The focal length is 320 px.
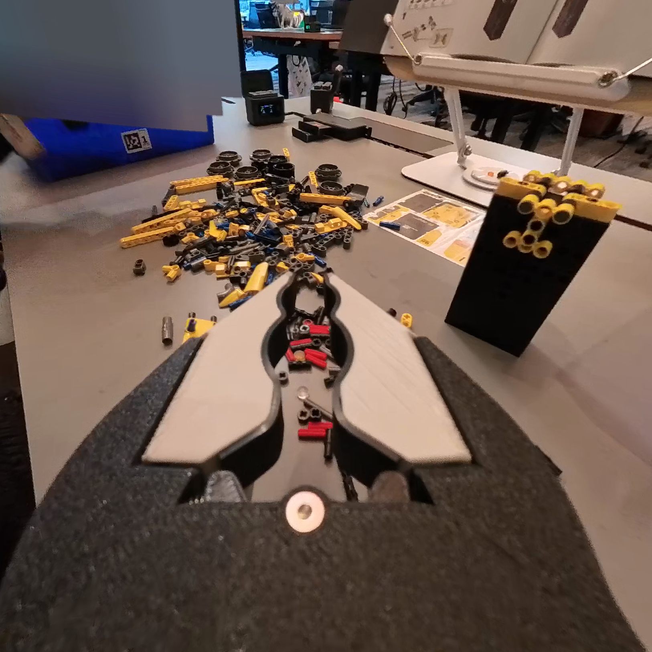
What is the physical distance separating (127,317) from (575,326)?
0.354 m

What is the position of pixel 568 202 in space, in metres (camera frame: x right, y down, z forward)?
(0.123, -0.063, 0.166)

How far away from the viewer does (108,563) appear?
1.86 inches

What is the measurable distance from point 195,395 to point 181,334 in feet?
0.601

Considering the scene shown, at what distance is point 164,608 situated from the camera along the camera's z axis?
0.143ft

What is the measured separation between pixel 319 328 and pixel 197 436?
17.8 cm

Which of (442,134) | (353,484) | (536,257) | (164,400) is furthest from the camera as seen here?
(442,134)

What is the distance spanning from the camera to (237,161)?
1.602ft

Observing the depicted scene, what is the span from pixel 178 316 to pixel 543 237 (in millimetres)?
253

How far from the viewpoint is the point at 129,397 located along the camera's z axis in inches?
3.01

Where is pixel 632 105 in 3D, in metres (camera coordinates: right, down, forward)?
(0.260, -0.189, 0.275)

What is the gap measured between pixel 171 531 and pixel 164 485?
1.1 centimetres

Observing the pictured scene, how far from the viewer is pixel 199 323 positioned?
0.766 feet

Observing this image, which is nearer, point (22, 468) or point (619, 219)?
point (22, 468)

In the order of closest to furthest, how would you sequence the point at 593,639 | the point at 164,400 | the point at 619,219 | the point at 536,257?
the point at 593,639 → the point at 164,400 → the point at 536,257 → the point at 619,219

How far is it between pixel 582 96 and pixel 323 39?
2.408 metres

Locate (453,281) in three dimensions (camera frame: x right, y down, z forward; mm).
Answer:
(116, -42, 298)

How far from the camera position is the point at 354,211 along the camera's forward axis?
0.378 meters

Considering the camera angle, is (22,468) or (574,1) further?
(574,1)

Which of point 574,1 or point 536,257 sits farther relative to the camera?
point 574,1

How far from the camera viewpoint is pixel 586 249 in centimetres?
17.3

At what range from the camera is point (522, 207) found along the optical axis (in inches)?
6.54

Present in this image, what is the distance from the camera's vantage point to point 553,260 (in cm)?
18.5
